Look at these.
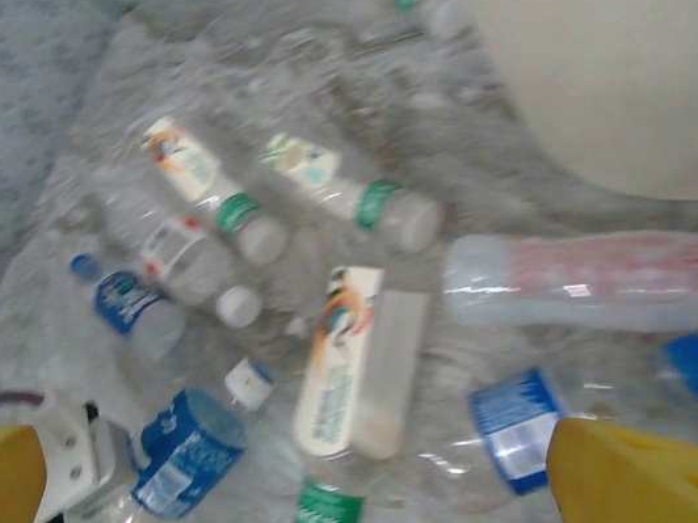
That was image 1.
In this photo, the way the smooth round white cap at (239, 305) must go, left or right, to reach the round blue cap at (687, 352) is right.
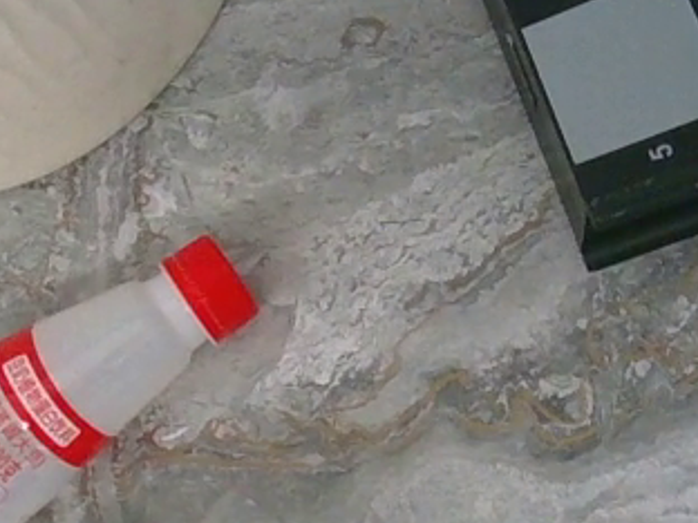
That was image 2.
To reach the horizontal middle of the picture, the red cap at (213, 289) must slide right.
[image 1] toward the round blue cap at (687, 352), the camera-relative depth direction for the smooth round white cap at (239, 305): closer
